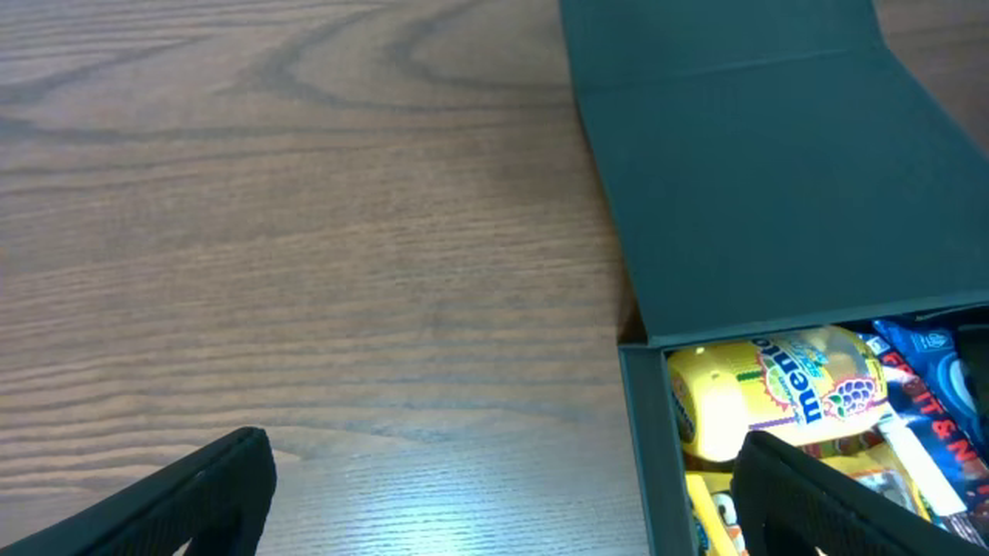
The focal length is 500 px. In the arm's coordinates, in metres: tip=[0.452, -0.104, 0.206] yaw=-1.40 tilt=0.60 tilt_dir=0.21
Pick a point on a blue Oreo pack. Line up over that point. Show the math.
Blue Oreo pack: pixel (924, 346)
Spot straight below the gripper: (504, 383)
Gap right in the picture: about 0.219 m
Gap up in the picture: about 0.024 m
Picture right, in the arm's axes = (cos(yaw), sin(yaw)) = (cos(-1.40), sin(-1.40)) = (0.170, -0.985)
Picture up, in the arm's axes = (-sin(yaw), cos(yaw)) = (0.985, 0.170)
Move = gap right * picture right + gap up * picture up = 0.219 * (0.170, -0.985) + 0.024 * (0.985, 0.170) = (0.061, -0.212) m
New position = tip + move = (0.452, -0.104) + (0.061, -0.212) = (0.513, -0.316) m
Distance to move = sqrt(0.061^2 + (-0.212)^2) = 0.221 m
Lined up already (within 0.02 m)? 0.221 >= 0.02, so no
